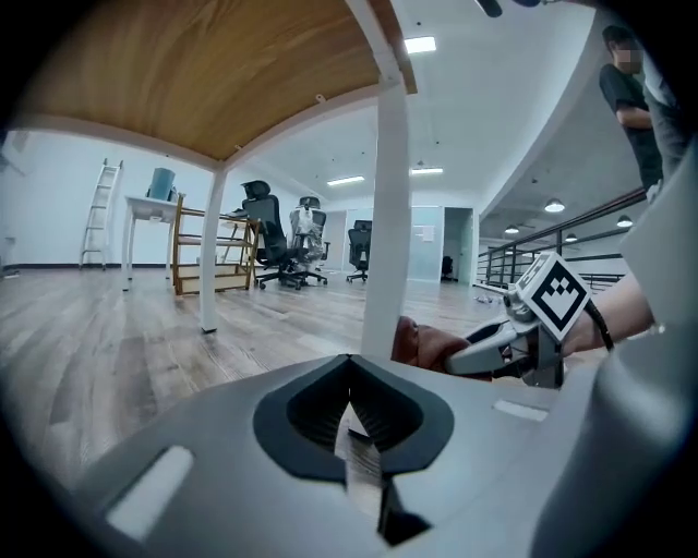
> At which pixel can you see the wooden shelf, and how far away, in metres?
column 232, row 282, 1.310 m
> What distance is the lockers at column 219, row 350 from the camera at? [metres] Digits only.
not in this picture
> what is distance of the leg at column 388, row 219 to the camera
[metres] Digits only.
0.225
